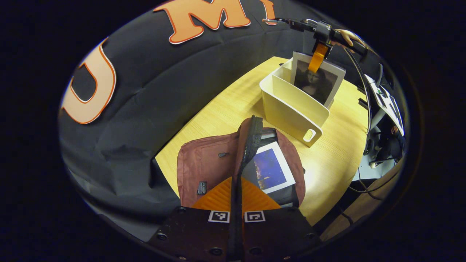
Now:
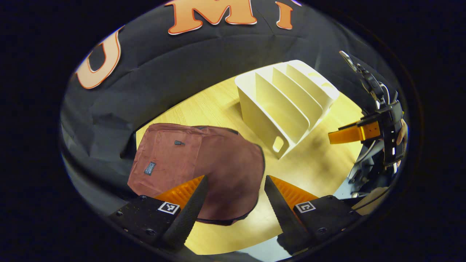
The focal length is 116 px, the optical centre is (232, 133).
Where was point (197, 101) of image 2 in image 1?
[213, 111]
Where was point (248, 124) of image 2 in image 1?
[273, 124]
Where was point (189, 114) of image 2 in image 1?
[210, 126]
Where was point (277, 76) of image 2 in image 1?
[287, 73]
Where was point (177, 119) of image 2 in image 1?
[198, 135]
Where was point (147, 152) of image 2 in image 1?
[190, 173]
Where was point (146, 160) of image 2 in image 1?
[193, 181]
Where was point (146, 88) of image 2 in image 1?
[159, 109]
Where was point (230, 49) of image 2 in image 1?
[231, 53]
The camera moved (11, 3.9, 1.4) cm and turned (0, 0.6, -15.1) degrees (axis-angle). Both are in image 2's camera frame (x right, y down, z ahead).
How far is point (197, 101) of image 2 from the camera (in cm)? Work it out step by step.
Same point in image 1: (213, 111)
Lens distortion: too large to triangulate
Estimated depth ≈ 55.0 cm
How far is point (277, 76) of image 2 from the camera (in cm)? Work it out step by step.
Same point in image 1: (287, 73)
Lens distortion: too large to triangulate
Estimated depth ≈ 34.8 cm
